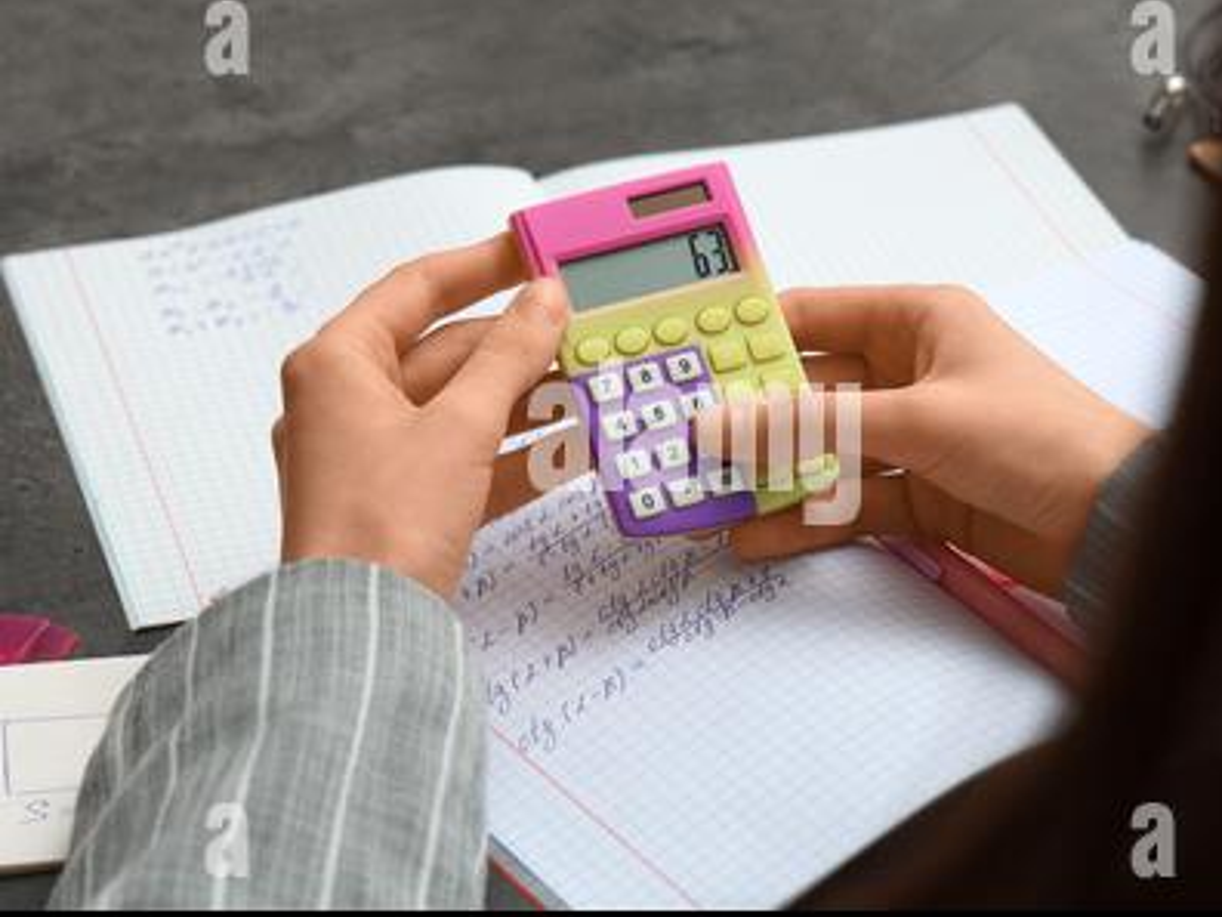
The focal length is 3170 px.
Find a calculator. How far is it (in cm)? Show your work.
Location: (668, 344)
Opposite edges: (627, 183), (714, 526)
Span in pixels = √((714 − 627)² + (526 − 183)²) = 354 px
True span ≈ 10.5 cm
Depth = focal length × true span / span in pixels = 3170 × 10.5 / 354 = 94.0 cm
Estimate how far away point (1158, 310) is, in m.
1.05
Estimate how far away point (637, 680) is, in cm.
91.3
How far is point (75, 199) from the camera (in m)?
1.10
